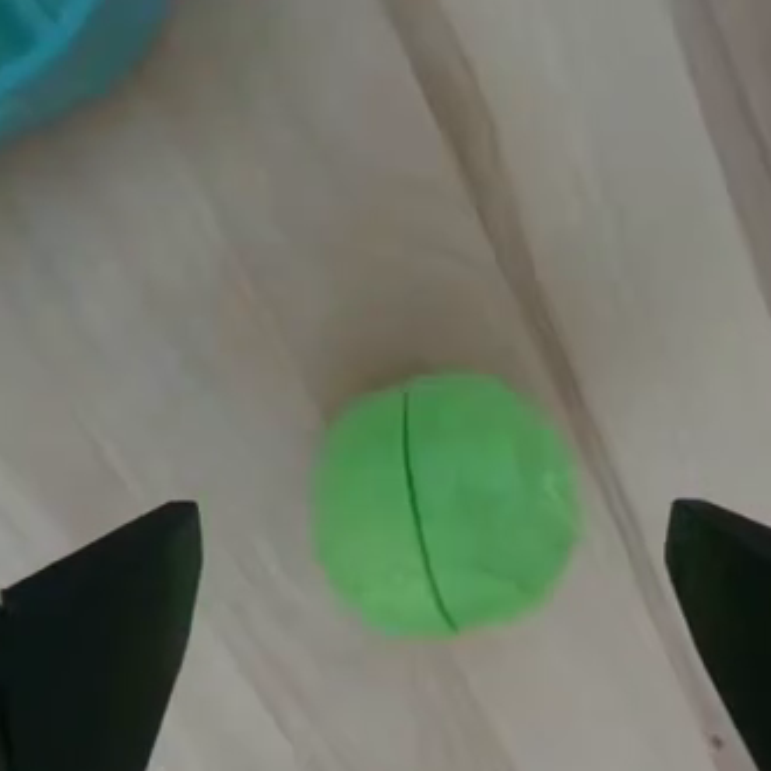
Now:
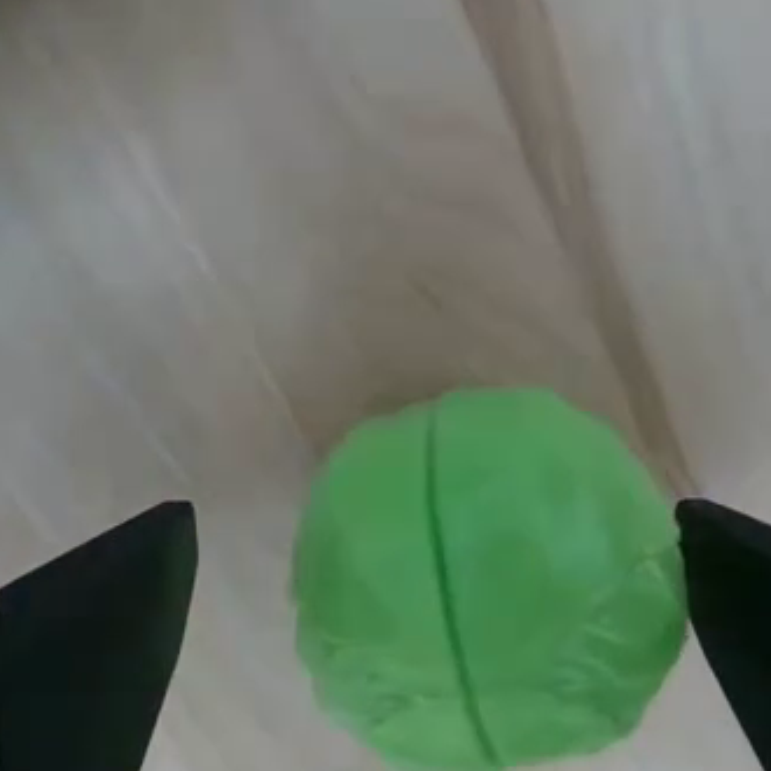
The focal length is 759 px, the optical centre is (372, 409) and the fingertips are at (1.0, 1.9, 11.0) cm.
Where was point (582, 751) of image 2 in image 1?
[510, 613]
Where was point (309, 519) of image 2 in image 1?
[319, 463]
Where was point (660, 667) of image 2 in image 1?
[553, 558]
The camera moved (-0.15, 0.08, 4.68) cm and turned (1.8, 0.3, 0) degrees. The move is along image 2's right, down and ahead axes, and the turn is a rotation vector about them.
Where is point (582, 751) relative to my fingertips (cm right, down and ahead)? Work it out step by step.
In image 1: (510, 613)
Lens distortion: small
Corrected for the turn = (510, 613) rotated by (-1.8, -0.3, 0) degrees = (507, 639)
Disparity in y = 639 - 751 = -112 px
Pixels from centre = 639 - 409 = 230 px
Depth = (focal length × move down - pixels from centre × move ahead) / disparity = (759 × 0.08 - 230 × 4.68) / (-112) = (60.72 - 1076.4) / (-112) = -1015.68 / (-112) = 9.1 cm
Right of the camera = (x - centre x) × depth / focal length = (582 - 372) × 9.1 / 759 = 2.5 cm
Down from the camera = (y - centre y) × depth / focal length = (751 - 409) × 9.1 / 759 = 4.1 cm
From the fingertips = (right, down, depth) - fingertips = (2.5, 4.1, 9.1) - (1.0, 1.9, 11.0) = (1.5, 2.2, -1.9) cm
Would the fingertips close on that exact spot? maybe
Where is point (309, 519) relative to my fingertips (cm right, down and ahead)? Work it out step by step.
In image 1: (319, 463)
Lens distortion: small
Corrected for the turn = (319, 463) rotated by (-1.8, -0.3, 0) degrees = (315, 487)
Disparity in y = 487 - 519 = -32 px
Pixels from centre = 487 - 409 = 78 px
Depth = (focal length × move down - pixels from centre × move ahead) / disparity = (759 × 0.08 - 78 × 4.68) / (-32) = (60.72 - 365.04) / (-32) = -304.32 / (-32) = 9.5 cm
Right of the camera = (x - centre x) × depth / focal length = (309 - 372) × 9.5 / 759 = -0.8 cm
Down from the camera = (y - centre y) × depth / focal length = (519 - 409) × 9.5 / 759 = 1.4 cm
From the fingertips = (right, down, depth) - fingertips = (-0.8, 1.4, 9.5) - (1.0, 1.9, 11.0) = (-1.8, -0.5, -1.5) cm
Would the fingertips close on that exact spot? yes
